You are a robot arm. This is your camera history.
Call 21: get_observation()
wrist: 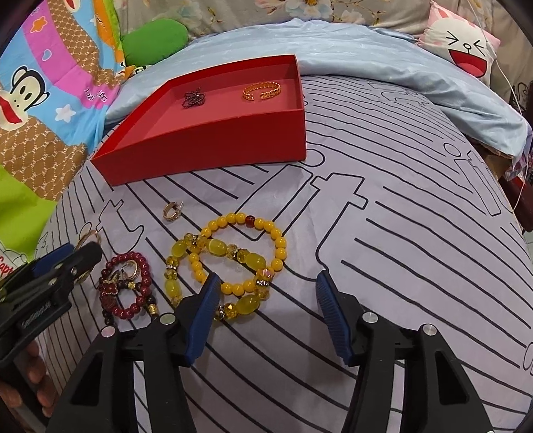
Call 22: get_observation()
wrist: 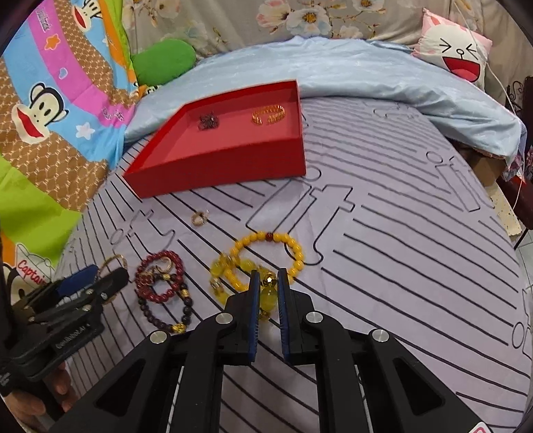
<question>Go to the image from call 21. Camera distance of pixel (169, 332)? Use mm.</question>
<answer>66</answer>
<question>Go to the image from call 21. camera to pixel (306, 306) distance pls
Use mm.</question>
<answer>114</answer>
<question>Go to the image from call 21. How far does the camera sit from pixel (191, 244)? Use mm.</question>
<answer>144</answer>
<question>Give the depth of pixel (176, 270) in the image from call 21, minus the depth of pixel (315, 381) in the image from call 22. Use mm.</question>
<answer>34</answer>
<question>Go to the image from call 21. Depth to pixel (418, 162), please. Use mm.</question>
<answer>162</answer>
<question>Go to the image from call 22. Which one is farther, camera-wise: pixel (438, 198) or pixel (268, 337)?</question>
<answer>pixel (438, 198)</answer>
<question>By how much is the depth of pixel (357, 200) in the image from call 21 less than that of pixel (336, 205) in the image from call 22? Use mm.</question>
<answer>46</answer>
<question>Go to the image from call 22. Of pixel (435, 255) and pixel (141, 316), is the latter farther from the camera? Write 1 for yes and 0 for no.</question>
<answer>1</answer>
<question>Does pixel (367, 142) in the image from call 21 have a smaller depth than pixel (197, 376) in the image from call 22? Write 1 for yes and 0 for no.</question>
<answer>0</answer>
